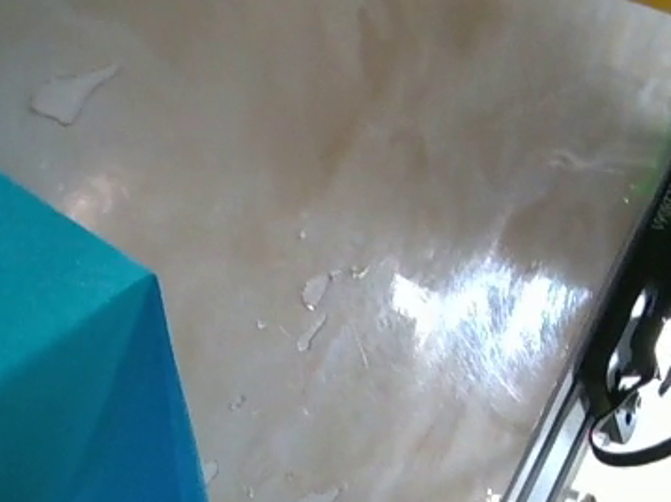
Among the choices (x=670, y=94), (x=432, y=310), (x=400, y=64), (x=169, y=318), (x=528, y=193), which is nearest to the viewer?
(x=169, y=318)

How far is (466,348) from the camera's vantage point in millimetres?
227

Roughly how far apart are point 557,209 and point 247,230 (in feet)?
0.49

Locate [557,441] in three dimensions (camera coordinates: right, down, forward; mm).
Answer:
(91, 78, 302)

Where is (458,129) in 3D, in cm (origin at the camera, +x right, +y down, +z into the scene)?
(3.3, -3.2, 20.3)

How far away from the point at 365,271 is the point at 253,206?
0.04m

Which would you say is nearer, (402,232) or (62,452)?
(62,452)

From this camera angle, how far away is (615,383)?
1.057 feet

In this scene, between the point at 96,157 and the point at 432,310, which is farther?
the point at 432,310

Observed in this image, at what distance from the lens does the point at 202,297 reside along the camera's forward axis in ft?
0.46

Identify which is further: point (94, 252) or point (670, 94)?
point (670, 94)

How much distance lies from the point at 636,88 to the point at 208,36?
219 millimetres

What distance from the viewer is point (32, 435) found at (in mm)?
110

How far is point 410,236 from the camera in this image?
0.633 feet

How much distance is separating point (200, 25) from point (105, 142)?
0.03 meters

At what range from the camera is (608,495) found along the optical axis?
1.220ft

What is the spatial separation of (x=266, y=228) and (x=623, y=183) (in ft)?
0.68

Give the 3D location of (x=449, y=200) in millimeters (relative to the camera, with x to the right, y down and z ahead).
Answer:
(31, -13, 205)

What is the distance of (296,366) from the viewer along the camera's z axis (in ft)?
0.54

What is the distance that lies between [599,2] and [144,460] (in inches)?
8.57

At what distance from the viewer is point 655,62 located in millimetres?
312

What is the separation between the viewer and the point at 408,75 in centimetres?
18.1

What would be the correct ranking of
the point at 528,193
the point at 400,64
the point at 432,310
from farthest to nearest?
the point at 528,193, the point at 432,310, the point at 400,64
